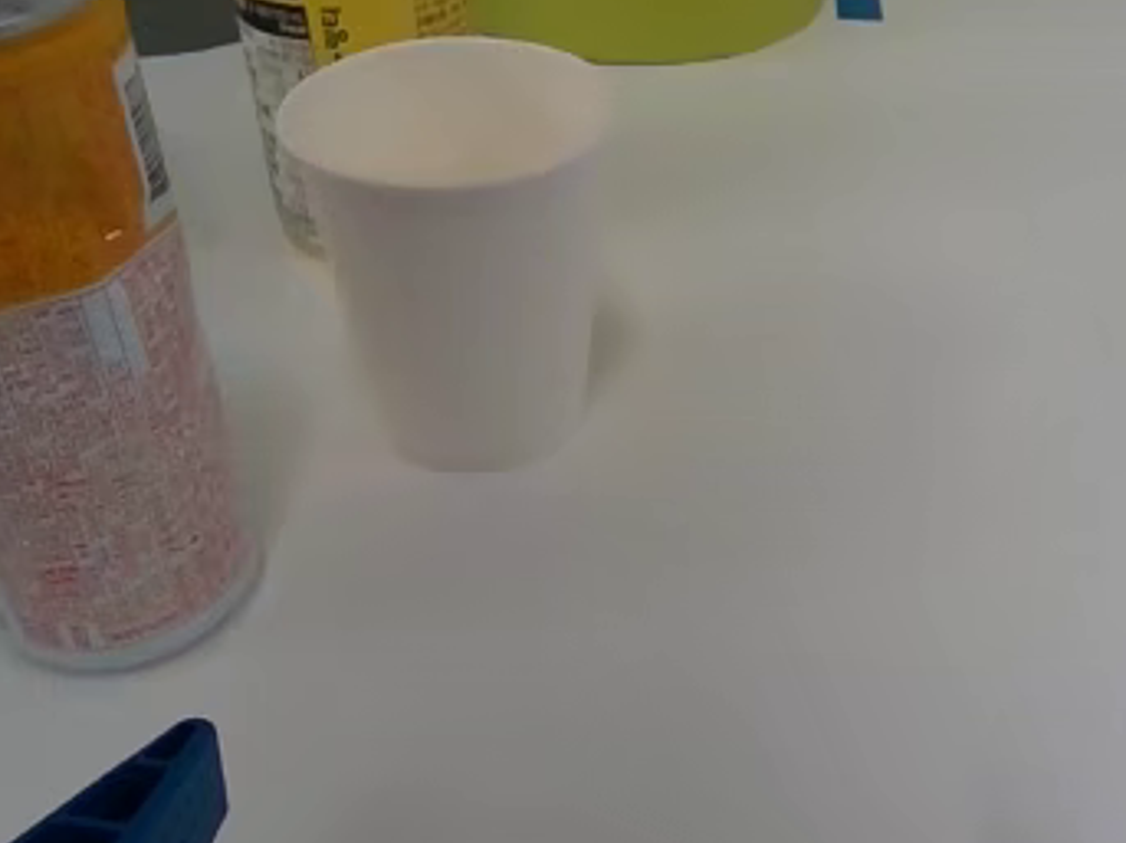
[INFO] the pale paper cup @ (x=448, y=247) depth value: 255 millimetres
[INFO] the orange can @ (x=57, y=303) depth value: 205 millimetres
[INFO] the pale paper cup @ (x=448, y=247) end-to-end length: 101 millimetres
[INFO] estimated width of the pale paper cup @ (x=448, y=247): 58 millimetres
